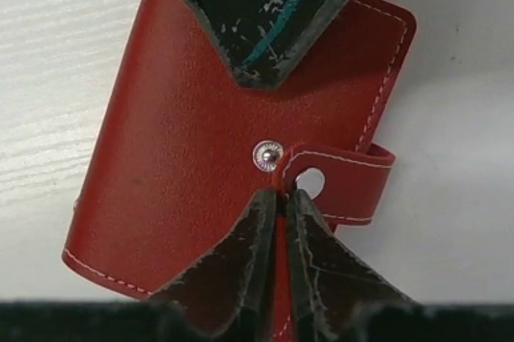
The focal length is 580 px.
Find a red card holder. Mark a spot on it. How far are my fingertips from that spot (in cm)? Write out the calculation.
Where the fingertips would meet: pixel (279, 200), depth ≈ 15.0 cm
Red card holder: pixel (173, 178), depth ≈ 16.1 cm
Ahead = object depth - fingertip depth = 16.1 - 15.0 = 1.1 cm
Right of the fingertips ≈ -3.0 cm
Down from the fingertips ≈ -0.5 cm
Total distance = √(ahead² + right² + down²) = √(1.1² + (-3.0)² + (-0.5)²) = 3.2 cm
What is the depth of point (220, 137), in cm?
16.0
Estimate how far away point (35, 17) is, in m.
0.17
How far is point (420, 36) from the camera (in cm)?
17.7
